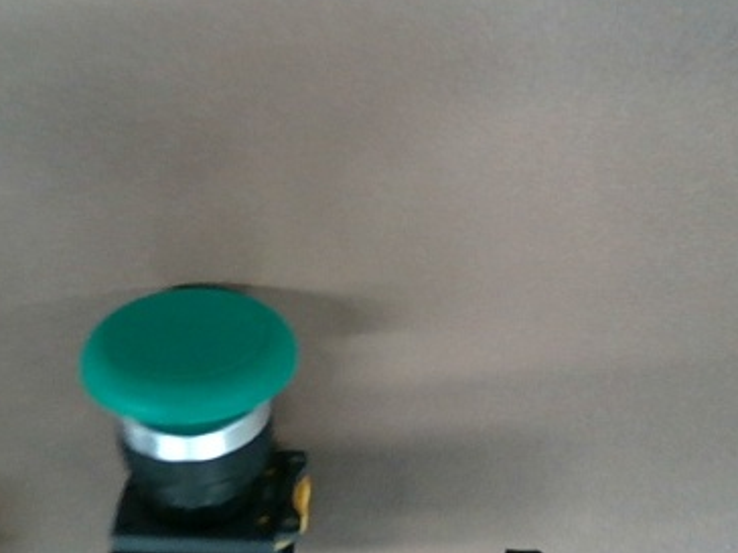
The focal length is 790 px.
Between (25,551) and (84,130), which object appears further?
(25,551)

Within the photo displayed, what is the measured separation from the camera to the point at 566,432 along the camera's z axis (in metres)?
0.17

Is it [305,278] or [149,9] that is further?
[305,278]

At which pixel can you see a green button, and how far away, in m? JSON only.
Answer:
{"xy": [191, 470], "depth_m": 0.141}

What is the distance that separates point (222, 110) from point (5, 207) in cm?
4.7

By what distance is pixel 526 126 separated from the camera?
14.5 cm

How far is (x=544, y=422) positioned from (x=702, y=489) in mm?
42

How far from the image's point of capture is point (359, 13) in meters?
0.14

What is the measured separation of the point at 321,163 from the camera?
147mm

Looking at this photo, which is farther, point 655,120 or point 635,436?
point 635,436

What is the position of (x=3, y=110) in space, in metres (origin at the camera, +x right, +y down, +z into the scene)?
(-0.067, -0.031, 0.140)

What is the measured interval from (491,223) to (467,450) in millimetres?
54

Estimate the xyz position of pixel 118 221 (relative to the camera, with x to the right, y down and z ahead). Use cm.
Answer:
(-4.9, -1.1, 15.1)

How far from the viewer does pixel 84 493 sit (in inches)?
7.06

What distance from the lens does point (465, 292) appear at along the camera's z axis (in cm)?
15.9

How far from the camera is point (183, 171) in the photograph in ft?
0.48

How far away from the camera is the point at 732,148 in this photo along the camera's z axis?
14.8 cm

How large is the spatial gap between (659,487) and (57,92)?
6.02 inches
